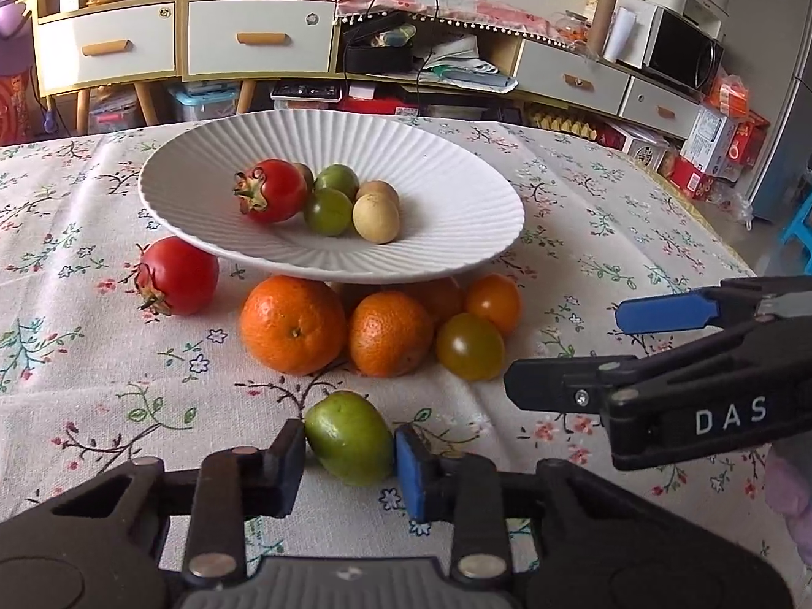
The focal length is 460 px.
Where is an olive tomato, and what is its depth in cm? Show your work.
Position in the image: (470, 346)
Opposite edges: (435, 347), (505, 347)
Size in pixels = 505 − 435 = 70 px
Real size ≈ 3.1 cm
Distance = focal length × real size / size in pixels = 460 × 3.1 / 70 = 20.4 cm
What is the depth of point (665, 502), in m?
0.153
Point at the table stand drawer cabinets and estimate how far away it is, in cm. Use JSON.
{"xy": [178, 40], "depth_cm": 88.8}
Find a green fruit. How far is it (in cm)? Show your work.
Position in the image: (350, 435)
Opposite edges: (325, 398), (378, 484)
Size in pixels = √((378 − 325)² + (484 − 398)²) = 101 px
Real size ≈ 3.4 cm
Distance = focal length × real size / size in pixels = 460 × 3.4 / 101 = 15.5 cm
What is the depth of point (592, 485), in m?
0.081
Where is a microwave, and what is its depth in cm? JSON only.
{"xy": [682, 53], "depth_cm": 106.5}
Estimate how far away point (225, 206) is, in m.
0.240
